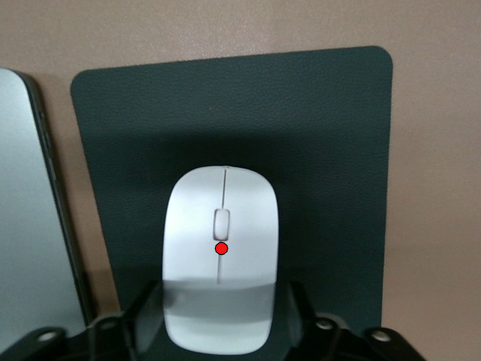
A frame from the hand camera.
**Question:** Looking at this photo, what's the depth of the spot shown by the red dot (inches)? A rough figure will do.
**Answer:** Roughly 6 inches.

